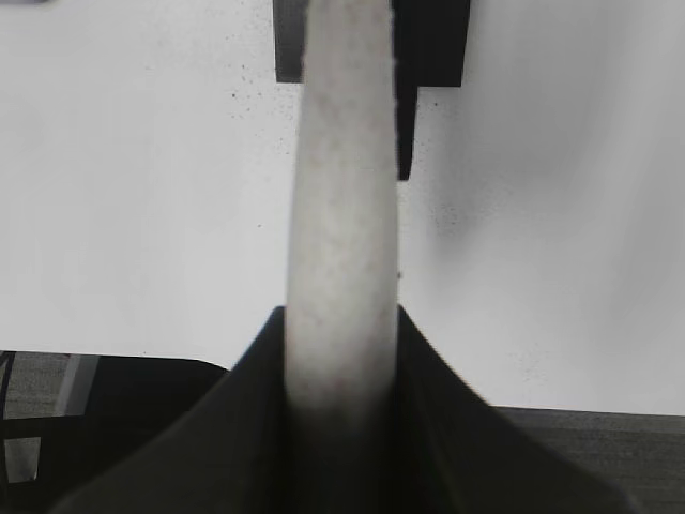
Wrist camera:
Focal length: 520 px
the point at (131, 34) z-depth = 0.22 m
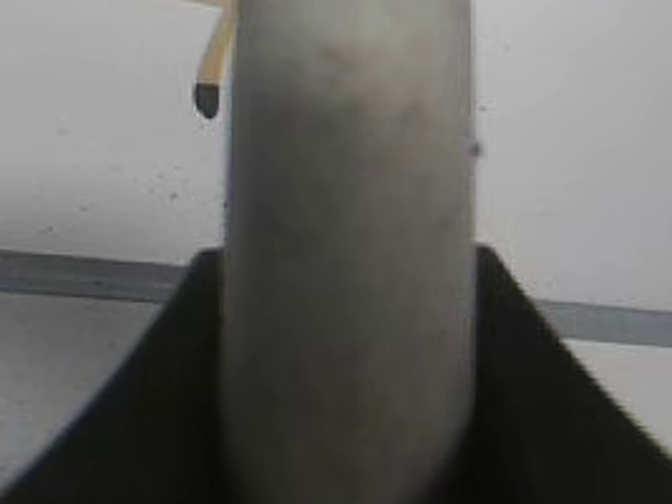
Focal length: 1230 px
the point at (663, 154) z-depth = 0.26 m
